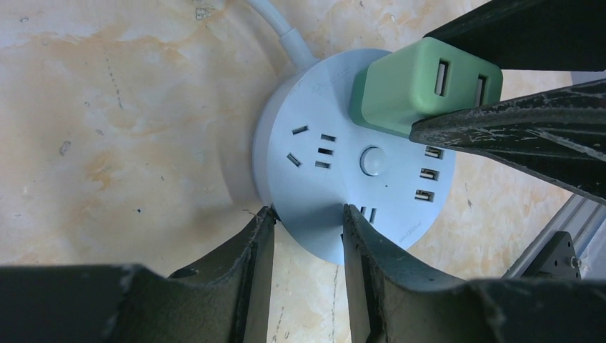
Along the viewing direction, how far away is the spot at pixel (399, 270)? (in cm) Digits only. 7.3
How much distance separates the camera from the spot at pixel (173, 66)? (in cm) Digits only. 14.2
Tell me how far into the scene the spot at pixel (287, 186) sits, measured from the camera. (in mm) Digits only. 139
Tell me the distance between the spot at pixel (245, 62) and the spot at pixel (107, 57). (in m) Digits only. 0.062
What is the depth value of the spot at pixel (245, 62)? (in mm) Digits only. 161
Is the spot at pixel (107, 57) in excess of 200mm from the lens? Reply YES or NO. NO
